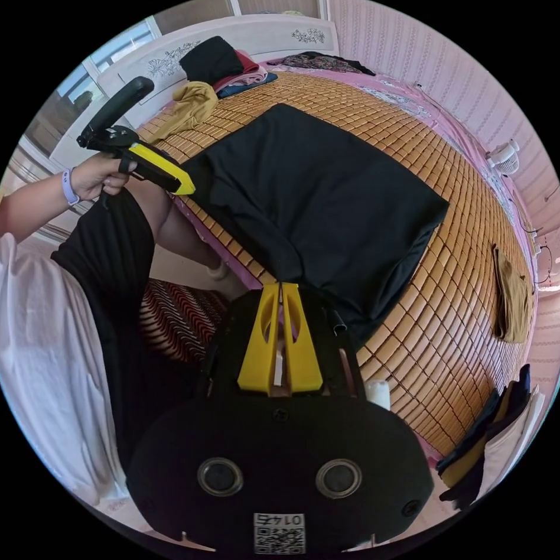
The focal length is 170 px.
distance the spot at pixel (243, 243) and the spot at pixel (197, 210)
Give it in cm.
11.9
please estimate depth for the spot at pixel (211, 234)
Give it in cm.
25.8
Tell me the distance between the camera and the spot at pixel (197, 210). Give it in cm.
26.6
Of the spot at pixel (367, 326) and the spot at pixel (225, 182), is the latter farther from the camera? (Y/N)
Y
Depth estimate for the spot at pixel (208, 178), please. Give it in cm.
27.2
